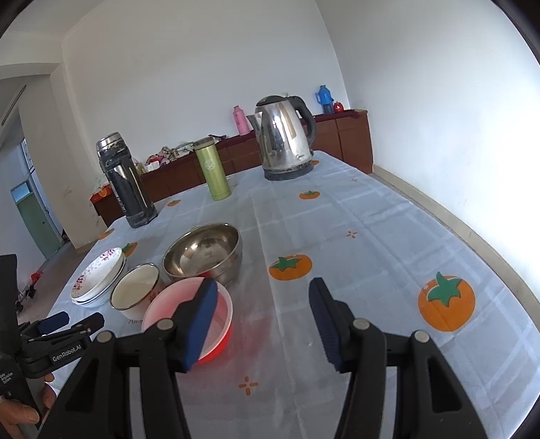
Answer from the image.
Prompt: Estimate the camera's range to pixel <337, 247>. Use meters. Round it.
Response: 0.32 m.

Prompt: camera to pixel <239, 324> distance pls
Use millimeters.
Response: 245 mm, roughly.

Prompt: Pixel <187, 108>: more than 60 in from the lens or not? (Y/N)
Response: Y

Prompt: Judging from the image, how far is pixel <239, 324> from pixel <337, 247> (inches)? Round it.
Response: It comes to 7 in.

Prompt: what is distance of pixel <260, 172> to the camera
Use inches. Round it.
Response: Depth: 30 in.

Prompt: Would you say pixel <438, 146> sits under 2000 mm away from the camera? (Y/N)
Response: Y

